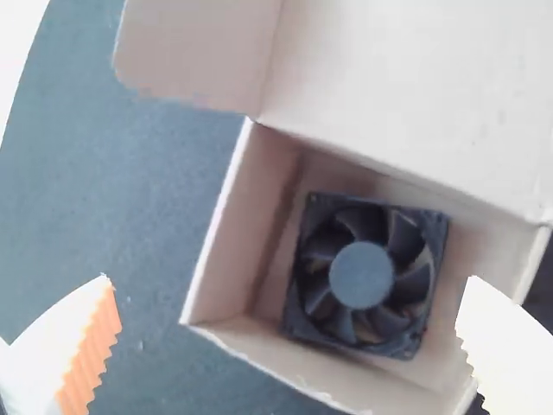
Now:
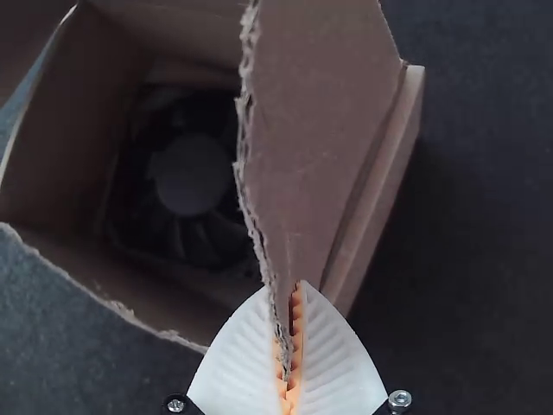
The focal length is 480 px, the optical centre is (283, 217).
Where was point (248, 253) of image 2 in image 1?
[389, 337]
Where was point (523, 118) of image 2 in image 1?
out of view
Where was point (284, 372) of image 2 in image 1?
out of view
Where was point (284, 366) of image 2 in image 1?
out of view
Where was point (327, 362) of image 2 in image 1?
out of view
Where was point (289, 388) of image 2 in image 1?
out of view
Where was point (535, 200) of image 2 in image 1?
out of view
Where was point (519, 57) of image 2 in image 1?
out of view
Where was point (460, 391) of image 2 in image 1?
out of view
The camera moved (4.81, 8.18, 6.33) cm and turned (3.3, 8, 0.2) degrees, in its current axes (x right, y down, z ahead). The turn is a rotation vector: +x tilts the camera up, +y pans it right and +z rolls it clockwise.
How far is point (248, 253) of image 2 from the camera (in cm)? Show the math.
Same point in image 1: (389, 337)
Lens distortion: too large to triangulate
Estimated depth ~ 25.1 cm
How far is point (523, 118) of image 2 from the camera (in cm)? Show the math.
Same point in image 1: out of view, so can't triangulate
Estimated depth ~ 22.8 cm
